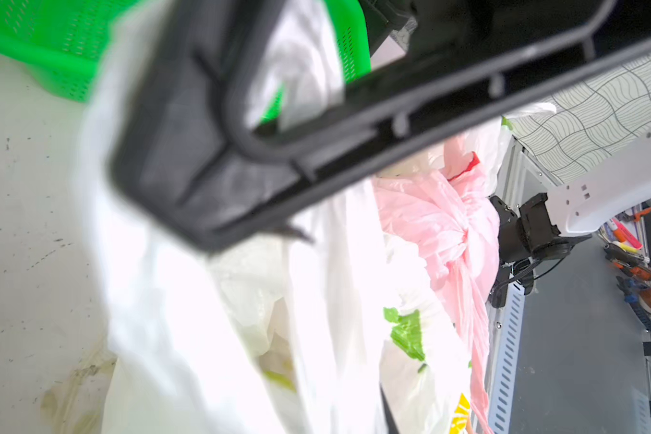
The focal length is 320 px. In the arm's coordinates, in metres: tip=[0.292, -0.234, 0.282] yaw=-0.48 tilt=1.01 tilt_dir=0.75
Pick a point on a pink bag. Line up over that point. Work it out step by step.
Pink bag: pixel (450, 219)
Going straight down, the gripper lands at: (219, 388)
Error right in the image ≈ 0.128 m
Error up in the image ≈ 0.112 m
Image right, in the arm's axes = (cos(yaw), sin(yaw)) = (cos(-0.48), sin(-0.48)) = (0.887, -0.462)
Image up, in the arm's axes = (-sin(yaw), cos(yaw)) = (0.462, 0.887)
Move = error right · image right + error up · image up = 0.128 · (0.887, -0.462) + 0.112 · (0.462, 0.887) = (0.165, 0.040) m
Target = tip + move = (0.292, -0.234) + (0.165, 0.040) = (0.457, -0.194) m
Length of the move = √(0.165² + 0.040²) = 0.170 m
Lined up already (within 0.02 m)? 0.170 ≥ 0.02, so no
